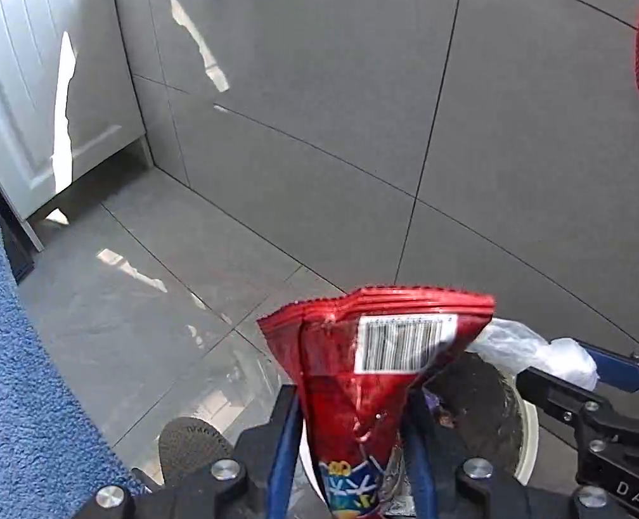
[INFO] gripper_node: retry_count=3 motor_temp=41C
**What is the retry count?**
3

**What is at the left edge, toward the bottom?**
A fuzzy blue mat or cloth

**Given the red wrapper at x=367, y=374 and pixel x=253, y=45, return the one farther from the camera.**
pixel x=253, y=45

**In this picture, how far from the camera is pixel x=442, y=78? A rough figure will do.**
about 353 millimeters

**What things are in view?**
Red wrapper, gripper, trash bin, white plastic bag, blue textile, white cabinet door, grey tiles

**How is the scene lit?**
Daylight, with bright sunlit patches

**how far apart pixel x=442, y=78 and the red wrapper at x=367, y=374
A rough figure will do.**
about 359 millimeters

